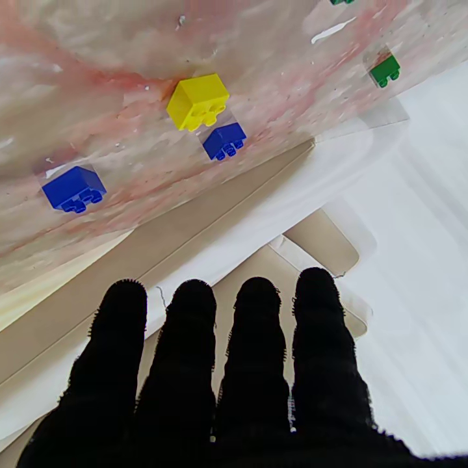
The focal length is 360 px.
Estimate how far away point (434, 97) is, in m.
0.79
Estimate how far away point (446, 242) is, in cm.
70.3
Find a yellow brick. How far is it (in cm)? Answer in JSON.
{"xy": [201, 93], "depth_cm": 23.7}
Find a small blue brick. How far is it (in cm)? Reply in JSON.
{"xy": [73, 190], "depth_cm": 26.2}
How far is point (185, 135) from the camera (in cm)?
32.0
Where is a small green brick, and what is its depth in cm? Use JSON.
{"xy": [385, 70], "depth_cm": 45.2}
